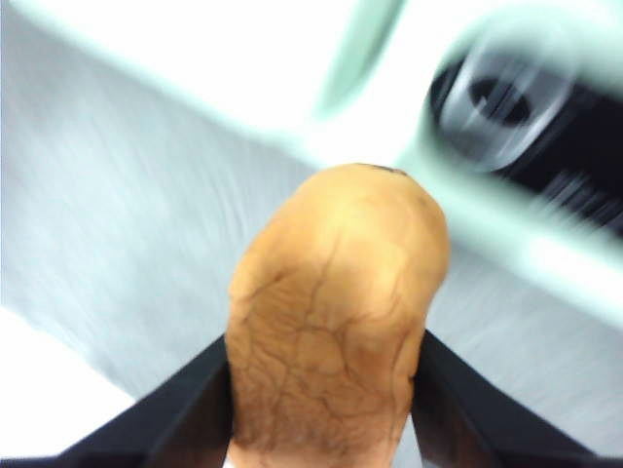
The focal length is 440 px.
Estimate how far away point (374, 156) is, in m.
0.175
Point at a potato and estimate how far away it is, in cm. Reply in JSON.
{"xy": [337, 318], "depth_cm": 8.7}
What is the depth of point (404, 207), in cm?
9.2
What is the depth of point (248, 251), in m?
0.098
